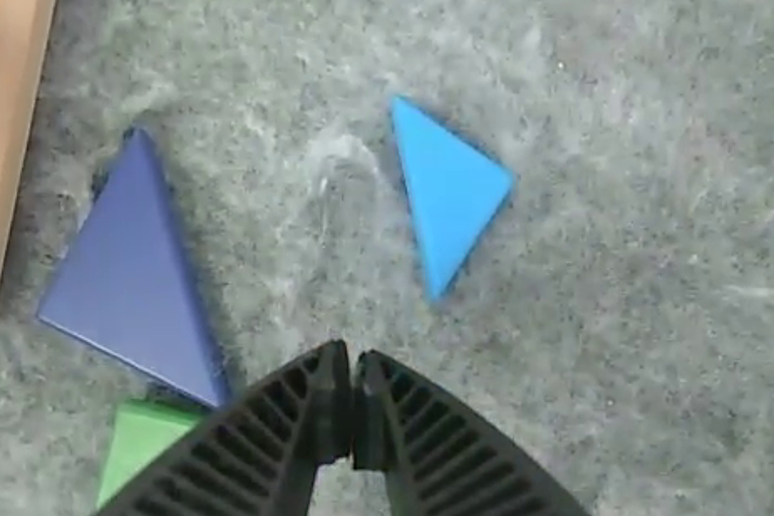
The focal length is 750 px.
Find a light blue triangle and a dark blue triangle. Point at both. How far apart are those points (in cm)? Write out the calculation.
Light blue triangle: at (446, 190), depth ≈ 17.5 cm
Dark blue triangle: at (133, 273), depth ≈ 16.9 cm
Offset across the image ≈ 7.3 cm
Depth offset = 17.5 - 16.9 = 0.6 cm
Straight-line distance = sqrt(offset across the image^2 + depth offset^2) = sqrt(7.3^2 + 0.6^2) = 7.3 cm
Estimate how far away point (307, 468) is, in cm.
10.9
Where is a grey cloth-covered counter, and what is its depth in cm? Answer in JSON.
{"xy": [694, 47], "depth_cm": 18.9}
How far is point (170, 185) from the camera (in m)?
0.178
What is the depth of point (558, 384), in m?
0.181
